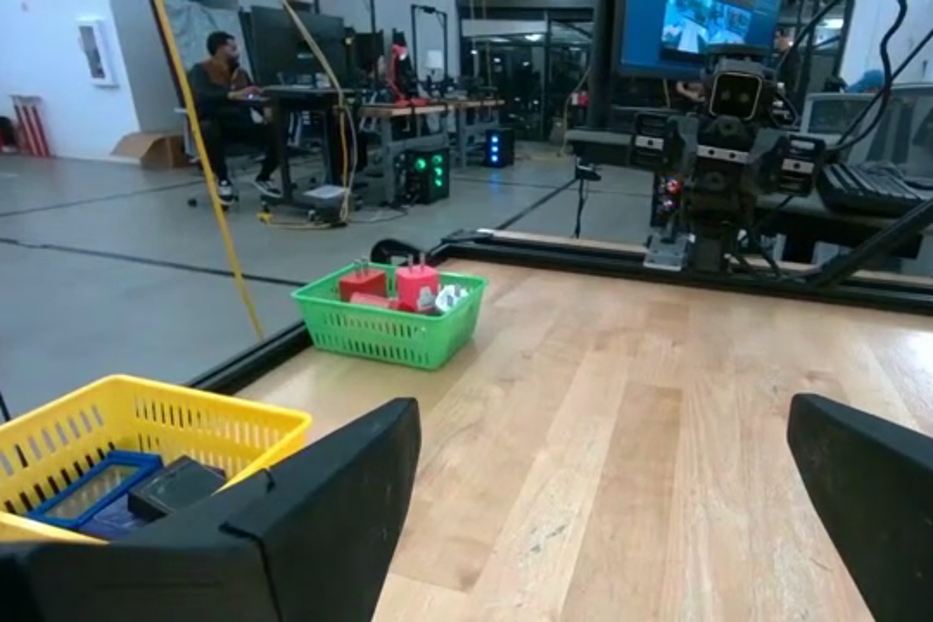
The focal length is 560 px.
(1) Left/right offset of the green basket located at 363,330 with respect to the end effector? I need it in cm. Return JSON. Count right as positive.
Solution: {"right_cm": -17.9}
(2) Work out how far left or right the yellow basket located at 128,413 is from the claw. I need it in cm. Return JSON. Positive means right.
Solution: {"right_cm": -28.2}
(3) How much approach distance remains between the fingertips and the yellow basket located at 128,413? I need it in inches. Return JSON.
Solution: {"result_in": 8.5}
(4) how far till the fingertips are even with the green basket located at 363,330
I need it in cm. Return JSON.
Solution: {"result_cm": 36.9}
